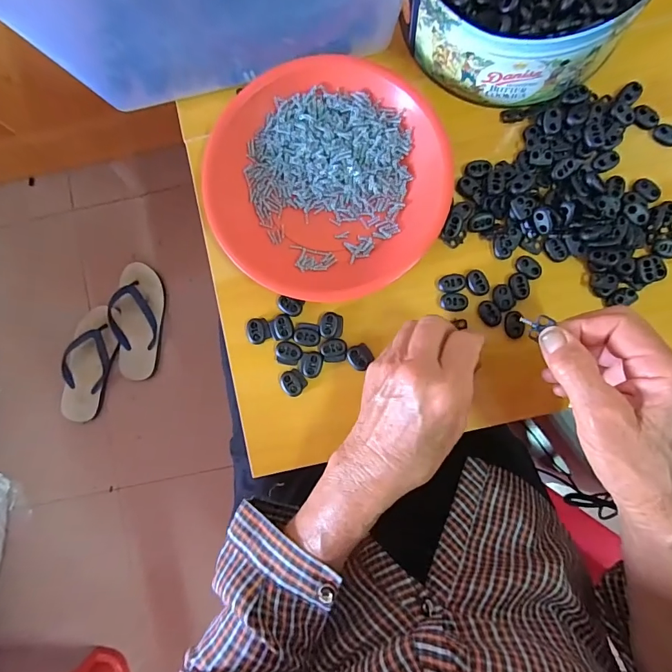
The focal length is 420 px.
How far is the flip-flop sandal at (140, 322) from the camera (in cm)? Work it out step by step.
Opposite edges: (142, 262), (128, 379)
Real size ≈ 24.5 cm
Size in the image = sqrt((142 - 128)^2 + (379 - 262)^2) = 118 px
Distance = focal length * real size / size in the image = 420 * 24.5 / 118 = 87.2 cm
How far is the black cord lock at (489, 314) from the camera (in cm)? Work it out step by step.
Opposite edges: (490, 301), (490, 327)
Real size ≈ 2.1 cm
Size in the image = 327 - 301 = 26 px
Distance = focal length * real size / size in the image = 420 * 2.1 / 26 = 33.9 cm
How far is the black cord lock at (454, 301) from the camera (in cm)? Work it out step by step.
Opposite edges: (439, 302), (468, 302)
Real size ≈ 2.4 cm
Size in the image = 468 - 439 = 29 px
Distance = focal length * real size / size in the image = 420 * 2.4 / 29 = 34.8 cm
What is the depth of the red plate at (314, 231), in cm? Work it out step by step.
Opposite edges: (201, 179), (454, 179)
Real size ≈ 20.7 cm
Size in the image = 454 - 201 = 253 px
Distance = focal length * real size / size in the image = 420 * 20.7 / 253 = 34.4 cm
